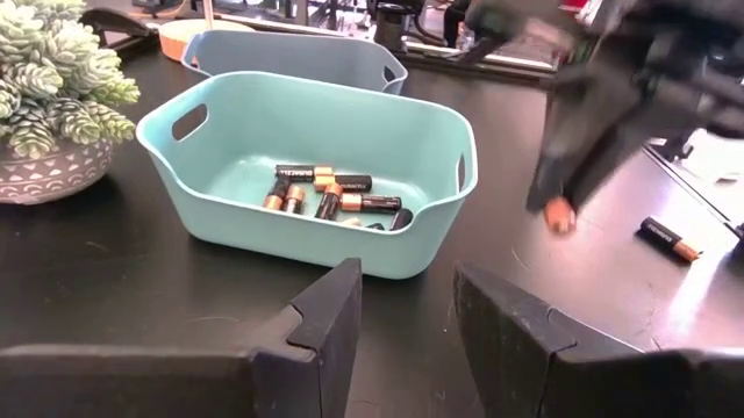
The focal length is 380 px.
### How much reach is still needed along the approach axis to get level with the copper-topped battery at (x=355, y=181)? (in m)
0.240

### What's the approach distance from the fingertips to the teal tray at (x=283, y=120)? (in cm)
27.2

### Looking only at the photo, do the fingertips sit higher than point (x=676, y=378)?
yes

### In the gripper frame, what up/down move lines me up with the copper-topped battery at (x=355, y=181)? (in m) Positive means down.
0.035

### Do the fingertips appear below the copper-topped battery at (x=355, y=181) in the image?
yes

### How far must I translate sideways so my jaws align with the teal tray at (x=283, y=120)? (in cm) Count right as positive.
-10.0

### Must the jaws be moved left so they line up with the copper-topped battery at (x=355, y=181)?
yes

